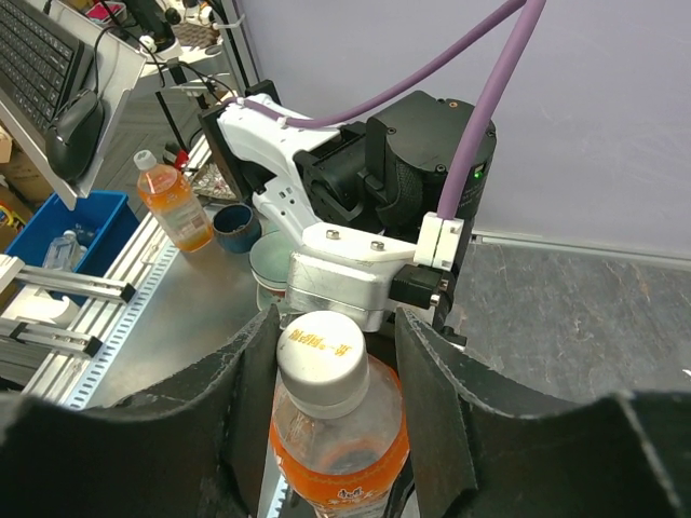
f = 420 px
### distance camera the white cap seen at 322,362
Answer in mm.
Looks like 132 millimeters.

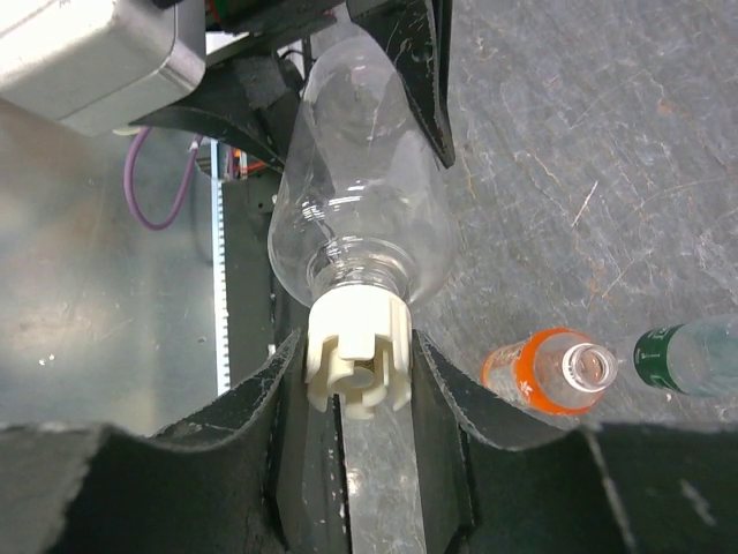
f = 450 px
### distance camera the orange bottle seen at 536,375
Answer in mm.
Looks like 319 millimeters.

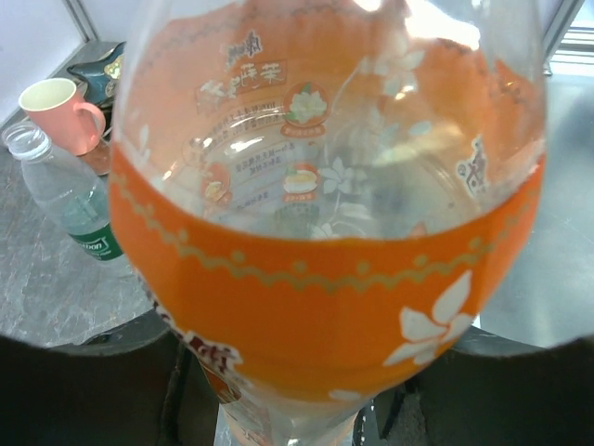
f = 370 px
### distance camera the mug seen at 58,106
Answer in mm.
Looks like 535 millimeters.

